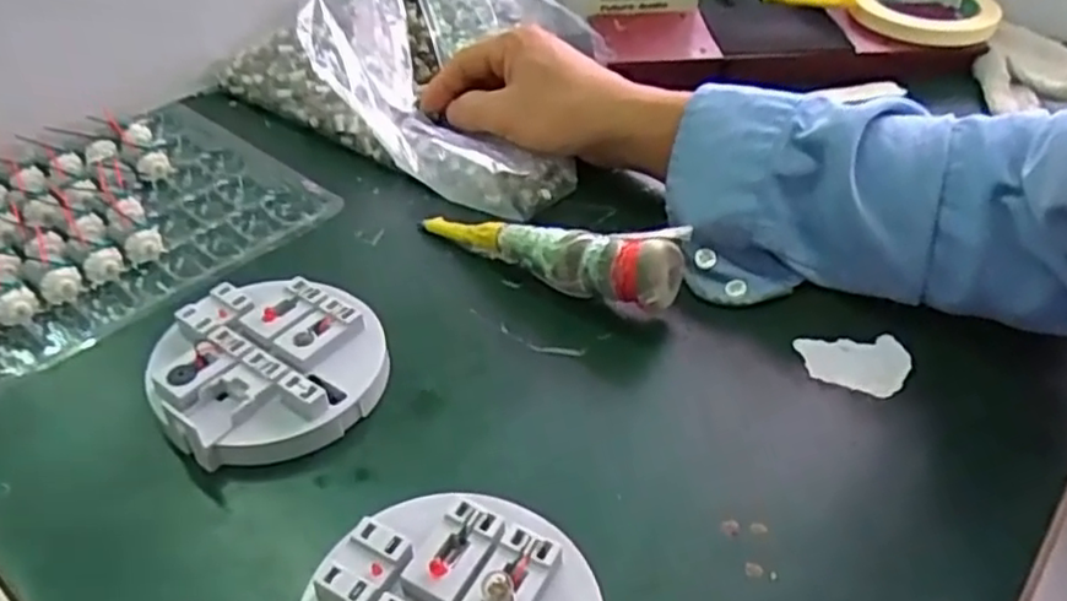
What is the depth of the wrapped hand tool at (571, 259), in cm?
42.3
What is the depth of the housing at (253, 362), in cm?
36.6
